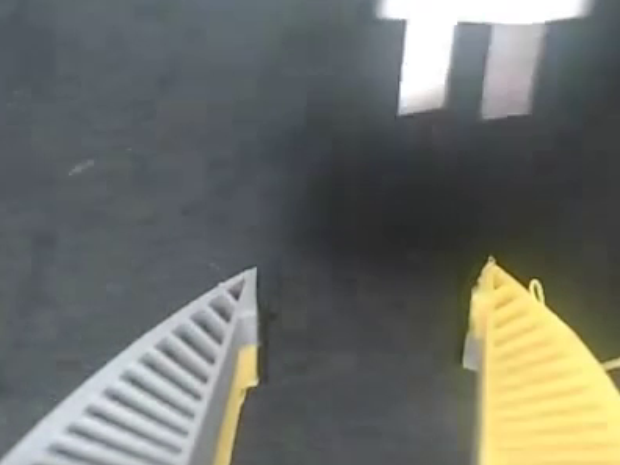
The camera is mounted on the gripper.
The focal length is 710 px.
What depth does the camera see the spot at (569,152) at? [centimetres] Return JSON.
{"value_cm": 12.5}

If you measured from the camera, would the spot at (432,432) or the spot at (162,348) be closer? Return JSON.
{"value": "spot at (162,348)"}

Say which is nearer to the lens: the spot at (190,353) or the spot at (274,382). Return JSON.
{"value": "spot at (190,353)"}

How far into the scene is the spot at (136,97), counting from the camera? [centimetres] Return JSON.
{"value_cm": 11.9}

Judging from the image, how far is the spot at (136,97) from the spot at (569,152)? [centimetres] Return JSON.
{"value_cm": 7.6}

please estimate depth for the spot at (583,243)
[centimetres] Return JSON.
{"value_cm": 13.5}

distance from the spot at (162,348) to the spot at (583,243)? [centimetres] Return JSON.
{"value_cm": 8.0}

